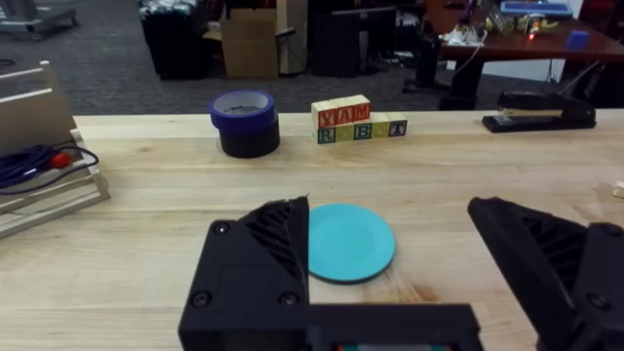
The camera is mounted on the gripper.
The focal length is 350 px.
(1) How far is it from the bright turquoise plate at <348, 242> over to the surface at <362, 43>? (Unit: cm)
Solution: 313.6 cm
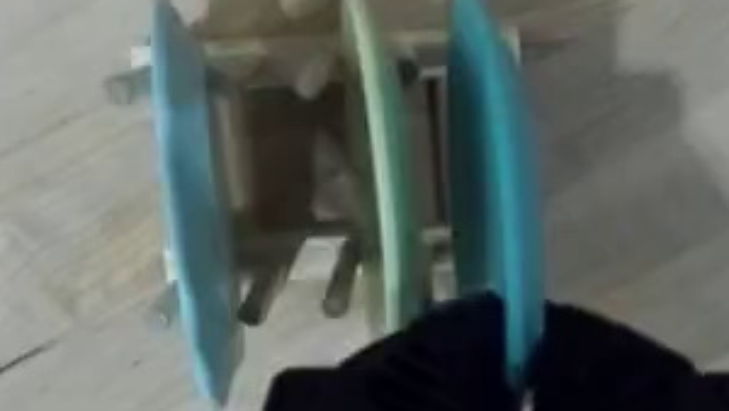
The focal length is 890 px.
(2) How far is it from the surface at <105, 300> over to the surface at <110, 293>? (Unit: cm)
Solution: 0.3 cm
